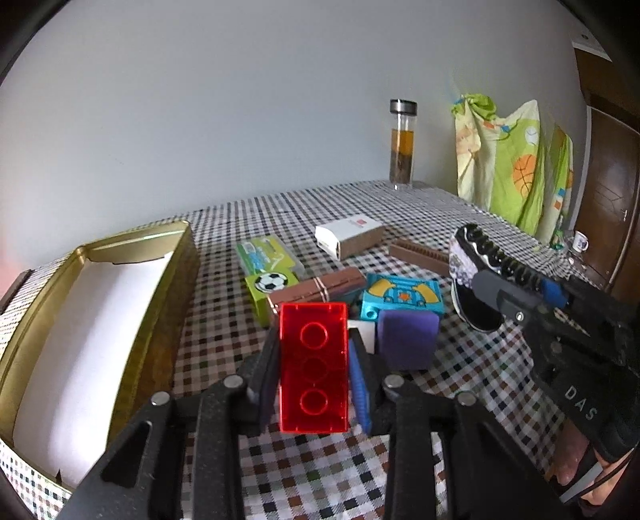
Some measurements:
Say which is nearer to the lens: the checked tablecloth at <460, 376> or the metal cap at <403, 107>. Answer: the checked tablecloth
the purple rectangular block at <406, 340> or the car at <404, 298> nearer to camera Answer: the purple rectangular block
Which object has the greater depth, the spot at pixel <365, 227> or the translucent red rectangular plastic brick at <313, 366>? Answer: the spot at pixel <365, 227>
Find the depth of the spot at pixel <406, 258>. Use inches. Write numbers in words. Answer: ten inches
